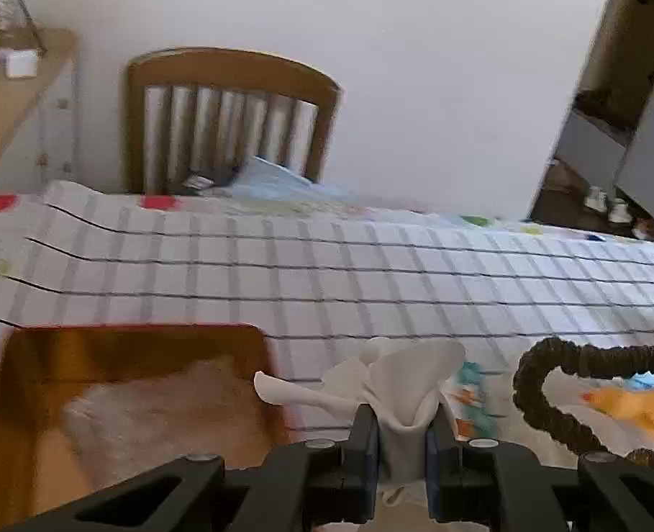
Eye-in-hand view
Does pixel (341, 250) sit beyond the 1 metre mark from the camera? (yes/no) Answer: no
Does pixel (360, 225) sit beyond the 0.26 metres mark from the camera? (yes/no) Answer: yes
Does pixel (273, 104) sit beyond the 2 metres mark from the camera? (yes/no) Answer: no
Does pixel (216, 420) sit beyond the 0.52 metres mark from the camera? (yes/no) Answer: no
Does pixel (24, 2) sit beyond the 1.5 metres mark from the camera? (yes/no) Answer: no
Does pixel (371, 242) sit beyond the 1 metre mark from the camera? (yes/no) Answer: no
